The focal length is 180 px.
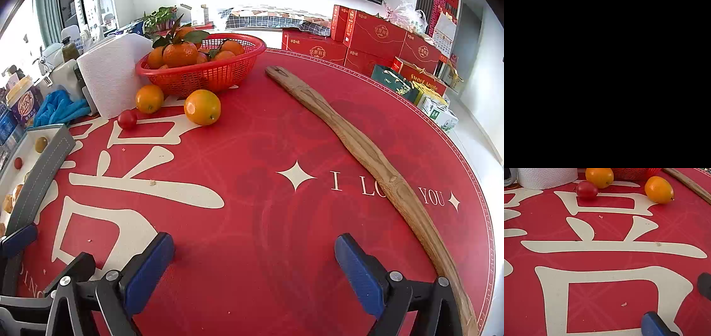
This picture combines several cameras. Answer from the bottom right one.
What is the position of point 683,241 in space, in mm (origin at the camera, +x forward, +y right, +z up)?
(180, 83, 12)

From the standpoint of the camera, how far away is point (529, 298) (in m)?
0.11

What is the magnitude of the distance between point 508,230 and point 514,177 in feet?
0.30

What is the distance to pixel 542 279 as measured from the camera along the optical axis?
125 millimetres

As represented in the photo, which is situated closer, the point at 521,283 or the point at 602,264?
the point at 521,283

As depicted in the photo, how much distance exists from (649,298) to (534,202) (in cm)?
15.8

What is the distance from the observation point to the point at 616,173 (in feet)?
0.75

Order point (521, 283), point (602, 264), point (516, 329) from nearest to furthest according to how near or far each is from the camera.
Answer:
point (516, 329) < point (521, 283) < point (602, 264)

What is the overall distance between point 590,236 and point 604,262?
31 mm

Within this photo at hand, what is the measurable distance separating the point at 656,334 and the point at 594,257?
0.266 feet

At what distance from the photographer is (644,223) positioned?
0.611 feet

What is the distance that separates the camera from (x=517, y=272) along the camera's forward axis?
12.5cm

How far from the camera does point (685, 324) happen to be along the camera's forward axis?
0.396ft

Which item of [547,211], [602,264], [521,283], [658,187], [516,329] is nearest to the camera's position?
[516,329]

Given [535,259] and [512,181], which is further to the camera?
[512,181]

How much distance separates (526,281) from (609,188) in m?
0.16

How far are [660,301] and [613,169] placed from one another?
0.17 m

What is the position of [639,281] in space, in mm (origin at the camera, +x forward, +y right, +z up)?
(138, 26, -23)

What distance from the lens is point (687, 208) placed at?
0.23 metres

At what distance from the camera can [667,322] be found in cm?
12.0

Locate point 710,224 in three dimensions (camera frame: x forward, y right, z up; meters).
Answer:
(0.216, 0.145, 0.039)

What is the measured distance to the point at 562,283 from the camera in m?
0.13

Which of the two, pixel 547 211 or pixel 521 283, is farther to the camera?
pixel 547 211
